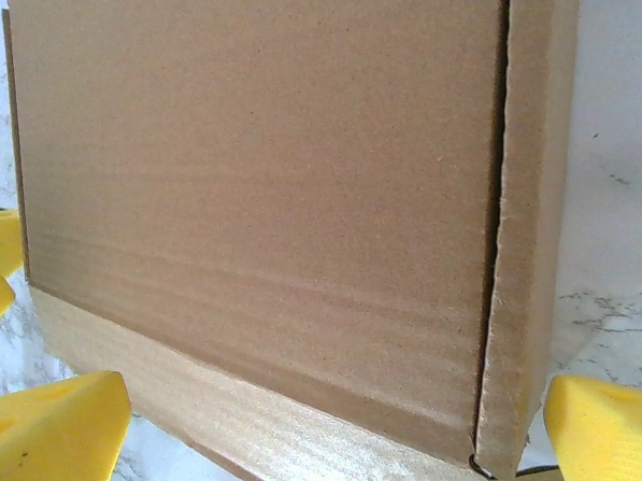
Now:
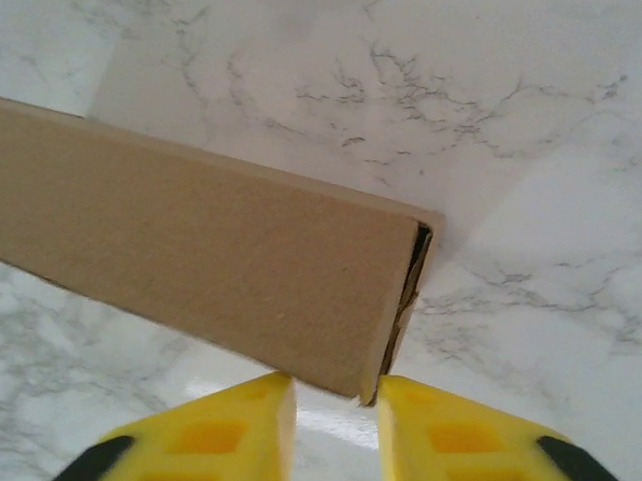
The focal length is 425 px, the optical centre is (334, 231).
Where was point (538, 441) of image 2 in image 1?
on the gripper
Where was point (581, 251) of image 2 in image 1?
out of view
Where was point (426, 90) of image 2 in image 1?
out of view
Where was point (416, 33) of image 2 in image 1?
out of view
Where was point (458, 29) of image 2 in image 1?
out of view
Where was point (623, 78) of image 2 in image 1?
out of view
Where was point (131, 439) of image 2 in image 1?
on the gripper
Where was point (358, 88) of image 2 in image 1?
out of view
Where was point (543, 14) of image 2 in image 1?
out of view
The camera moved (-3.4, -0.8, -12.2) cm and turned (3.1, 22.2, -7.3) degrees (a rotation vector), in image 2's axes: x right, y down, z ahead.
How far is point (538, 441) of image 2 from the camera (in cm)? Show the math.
Same point in image 1: it moves with the camera, so can't triangulate
Depth by eye: about 6.3 cm
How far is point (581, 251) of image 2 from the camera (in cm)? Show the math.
Same point in image 1: out of view, so can't triangulate
Depth by eye: about 24.1 cm
